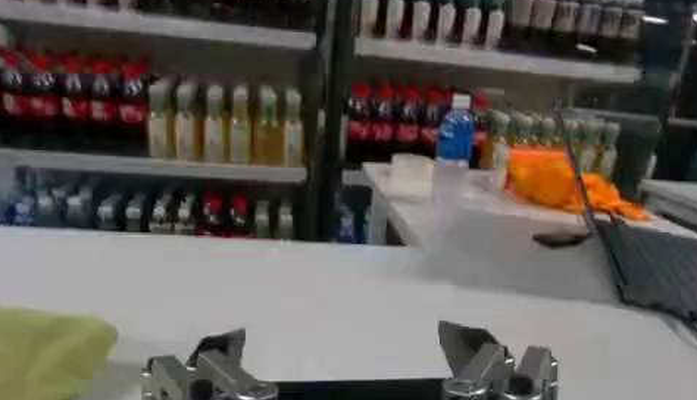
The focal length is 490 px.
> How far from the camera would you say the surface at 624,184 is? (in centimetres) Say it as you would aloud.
One hundred fifty-four centimetres
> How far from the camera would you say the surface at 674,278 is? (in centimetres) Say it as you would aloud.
Sixty-eight centimetres
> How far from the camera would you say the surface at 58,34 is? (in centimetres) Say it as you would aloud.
One hundred forty-eight centimetres
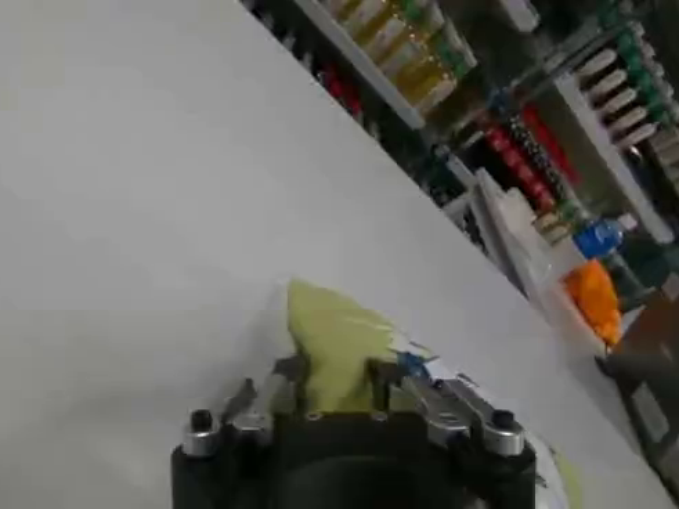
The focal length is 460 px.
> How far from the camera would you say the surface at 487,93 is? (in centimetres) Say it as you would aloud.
One hundred nineteen centimetres
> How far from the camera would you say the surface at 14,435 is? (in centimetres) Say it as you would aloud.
Twelve centimetres
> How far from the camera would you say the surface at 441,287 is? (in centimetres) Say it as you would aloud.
Forty-three centimetres
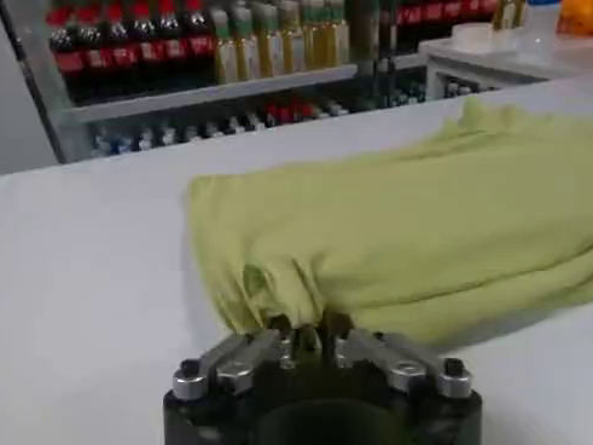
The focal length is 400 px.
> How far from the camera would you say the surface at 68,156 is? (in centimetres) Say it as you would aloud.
One hundred nine centimetres
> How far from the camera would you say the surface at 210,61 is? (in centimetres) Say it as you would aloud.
One hundred eighteen centimetres
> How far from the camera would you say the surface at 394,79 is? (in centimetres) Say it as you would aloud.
One hundred twenty-five centimetres
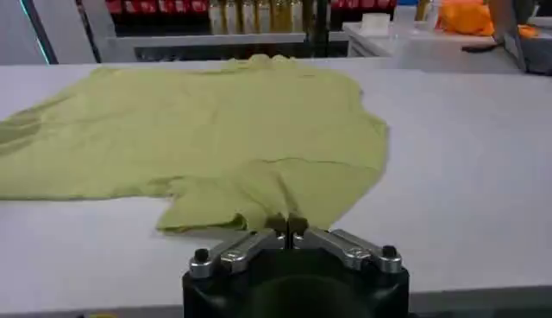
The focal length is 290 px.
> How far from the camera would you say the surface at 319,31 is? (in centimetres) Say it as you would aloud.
One hundred twenty-five centimetres
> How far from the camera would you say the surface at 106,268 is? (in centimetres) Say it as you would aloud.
Twenty-one centimetres
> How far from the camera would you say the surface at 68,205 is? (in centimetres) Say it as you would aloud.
Twenty-five centimetres
